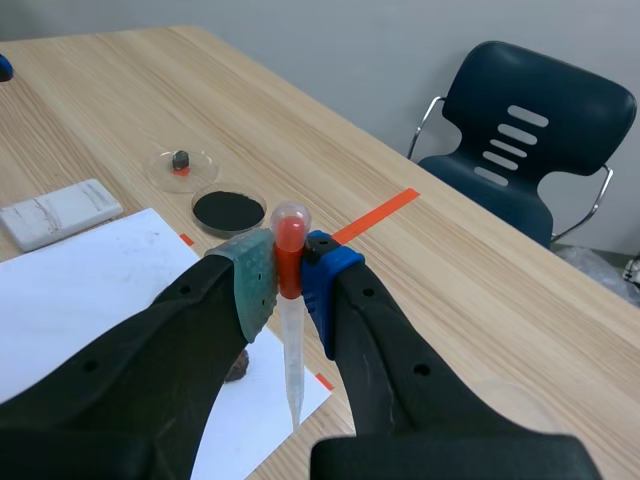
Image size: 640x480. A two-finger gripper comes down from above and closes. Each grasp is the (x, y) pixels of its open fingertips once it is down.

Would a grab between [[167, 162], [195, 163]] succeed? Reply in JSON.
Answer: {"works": true}

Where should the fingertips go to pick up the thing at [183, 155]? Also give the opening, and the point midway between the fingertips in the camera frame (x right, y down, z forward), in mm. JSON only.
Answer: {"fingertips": [[165, 165], [196, 164]], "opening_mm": 40, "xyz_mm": [-195, -97, 523]}

